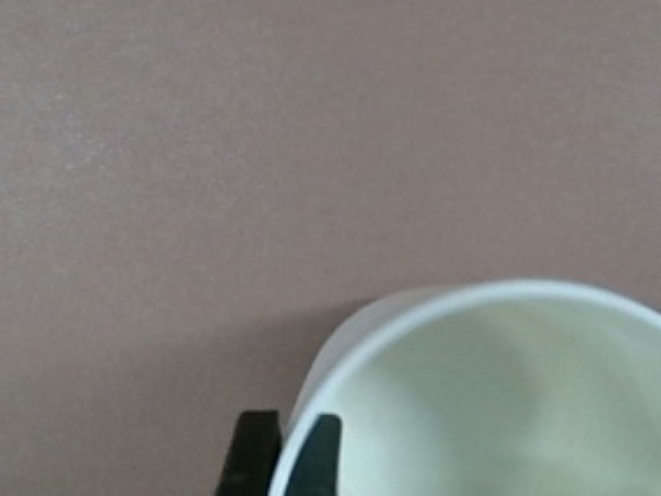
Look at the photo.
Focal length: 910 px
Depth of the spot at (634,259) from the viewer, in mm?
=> About 218 mm
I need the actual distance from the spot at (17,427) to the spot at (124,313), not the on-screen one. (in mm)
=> About 37 mm
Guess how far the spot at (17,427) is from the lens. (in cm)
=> About 21.9 cm
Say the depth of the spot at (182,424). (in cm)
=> About 21.9 cm
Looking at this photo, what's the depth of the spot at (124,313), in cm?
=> About 21.9 cm
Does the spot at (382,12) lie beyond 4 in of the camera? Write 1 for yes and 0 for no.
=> 1
